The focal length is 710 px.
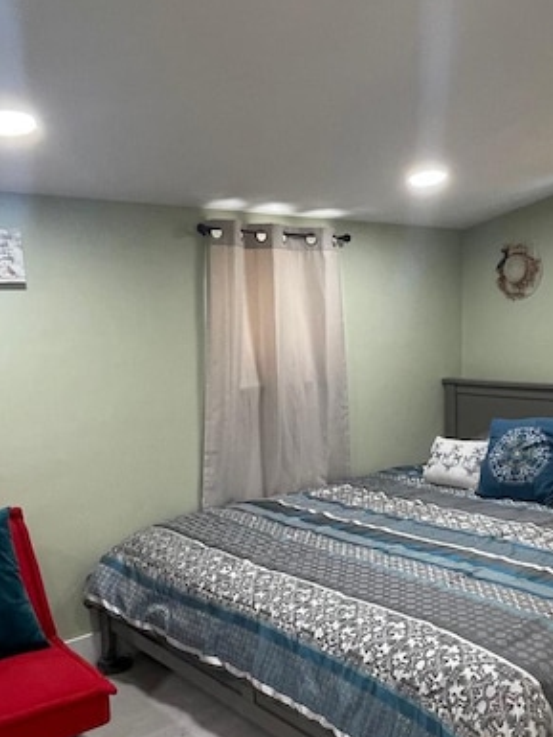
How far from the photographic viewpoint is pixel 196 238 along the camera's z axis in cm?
348

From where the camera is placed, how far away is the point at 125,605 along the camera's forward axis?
9.12ft

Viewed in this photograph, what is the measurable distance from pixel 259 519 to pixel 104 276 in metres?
1.22

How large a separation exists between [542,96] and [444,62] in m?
0.54

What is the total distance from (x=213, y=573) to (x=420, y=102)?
1761 millimetres

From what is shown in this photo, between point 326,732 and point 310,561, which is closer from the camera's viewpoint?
point 326,732

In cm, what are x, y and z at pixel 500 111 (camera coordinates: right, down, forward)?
(82, -90, 264)

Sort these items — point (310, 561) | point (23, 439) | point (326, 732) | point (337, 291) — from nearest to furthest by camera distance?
point (326, 732) < point (310, 561) < point (23, 439) < point (337, 291)

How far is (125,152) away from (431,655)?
197 cm

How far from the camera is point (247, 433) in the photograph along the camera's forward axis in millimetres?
3536

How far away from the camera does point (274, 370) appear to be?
3589 mm

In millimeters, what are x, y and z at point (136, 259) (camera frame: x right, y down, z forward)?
(-582, -443, 3314)

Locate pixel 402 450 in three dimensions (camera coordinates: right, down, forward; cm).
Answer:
(79, 53, 427)

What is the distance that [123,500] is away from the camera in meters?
3.26

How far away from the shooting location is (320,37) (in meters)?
2.05

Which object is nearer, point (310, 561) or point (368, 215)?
point (310, 561)

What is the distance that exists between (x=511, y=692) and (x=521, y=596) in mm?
560

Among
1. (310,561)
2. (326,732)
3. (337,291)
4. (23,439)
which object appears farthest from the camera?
(337,291)

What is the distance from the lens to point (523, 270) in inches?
161

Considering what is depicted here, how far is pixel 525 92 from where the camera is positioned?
8.21ft

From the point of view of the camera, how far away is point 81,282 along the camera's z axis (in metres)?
3.17

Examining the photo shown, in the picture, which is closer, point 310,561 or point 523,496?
point 310,561

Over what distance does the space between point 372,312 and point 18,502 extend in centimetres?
211
